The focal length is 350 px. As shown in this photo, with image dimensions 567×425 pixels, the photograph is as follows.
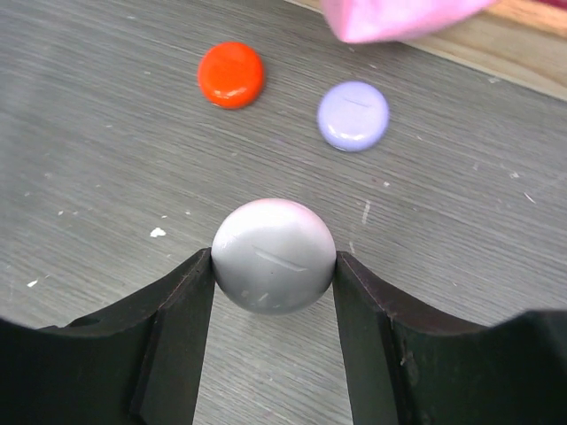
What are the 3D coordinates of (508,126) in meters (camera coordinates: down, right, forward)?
(-0.064, 0.162, 0.242)

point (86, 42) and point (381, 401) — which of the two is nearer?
point (381, 401)

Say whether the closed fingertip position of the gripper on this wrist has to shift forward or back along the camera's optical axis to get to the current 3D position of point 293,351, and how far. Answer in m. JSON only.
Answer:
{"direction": "forward", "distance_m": 0.087}

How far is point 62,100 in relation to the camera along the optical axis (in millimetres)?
284

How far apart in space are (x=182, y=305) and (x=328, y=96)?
0.189 metres

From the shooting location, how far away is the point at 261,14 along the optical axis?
275mm

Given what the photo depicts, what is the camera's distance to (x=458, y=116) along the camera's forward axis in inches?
9.71

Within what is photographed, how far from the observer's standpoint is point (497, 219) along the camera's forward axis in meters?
0.234

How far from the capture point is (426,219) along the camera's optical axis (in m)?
0.239

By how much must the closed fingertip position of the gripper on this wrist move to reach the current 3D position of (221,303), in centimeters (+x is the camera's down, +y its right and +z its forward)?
(4.4, -3.9, 9.7)

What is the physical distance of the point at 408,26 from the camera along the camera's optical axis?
0.642ft

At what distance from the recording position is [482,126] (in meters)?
0.244

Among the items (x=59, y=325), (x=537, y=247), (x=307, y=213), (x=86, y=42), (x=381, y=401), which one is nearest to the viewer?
(x=381, y=401)

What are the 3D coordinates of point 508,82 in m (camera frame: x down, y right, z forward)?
(-0.096, 0.164, 0.246)

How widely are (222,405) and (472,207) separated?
21.9cm

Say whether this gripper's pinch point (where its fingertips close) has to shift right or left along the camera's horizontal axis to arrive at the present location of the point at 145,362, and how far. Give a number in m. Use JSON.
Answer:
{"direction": "left", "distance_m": 0.026}

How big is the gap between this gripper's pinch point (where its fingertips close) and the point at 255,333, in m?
0.112

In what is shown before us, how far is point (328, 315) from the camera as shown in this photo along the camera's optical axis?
0.780 feet

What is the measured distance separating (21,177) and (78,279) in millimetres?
99

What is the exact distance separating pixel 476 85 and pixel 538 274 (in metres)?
0.137

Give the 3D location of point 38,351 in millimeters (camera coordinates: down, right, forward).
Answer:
(18, -31, 45)

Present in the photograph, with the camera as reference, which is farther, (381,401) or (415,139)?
(415,139)

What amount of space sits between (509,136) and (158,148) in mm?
257

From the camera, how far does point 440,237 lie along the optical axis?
9.32 inches

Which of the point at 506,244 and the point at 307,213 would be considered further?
the point at 506,244

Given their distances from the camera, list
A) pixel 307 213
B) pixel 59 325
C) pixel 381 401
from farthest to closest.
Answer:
pixel 59 325
pixel 307 213
pixel 381 401

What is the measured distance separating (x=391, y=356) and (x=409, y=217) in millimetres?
183
